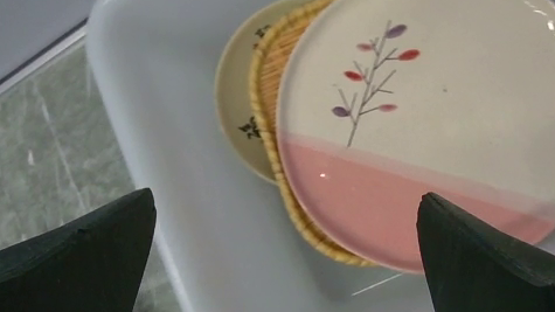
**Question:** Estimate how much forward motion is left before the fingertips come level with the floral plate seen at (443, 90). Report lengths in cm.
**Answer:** 14.3cm

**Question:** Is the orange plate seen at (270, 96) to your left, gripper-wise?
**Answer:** yes

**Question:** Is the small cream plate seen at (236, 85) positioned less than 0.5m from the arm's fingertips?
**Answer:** yes

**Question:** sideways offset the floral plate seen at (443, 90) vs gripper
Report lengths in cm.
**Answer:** right by 10.1cm

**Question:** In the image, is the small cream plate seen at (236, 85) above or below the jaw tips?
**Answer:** above

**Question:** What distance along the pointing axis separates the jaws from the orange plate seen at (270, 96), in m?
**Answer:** 0.170m

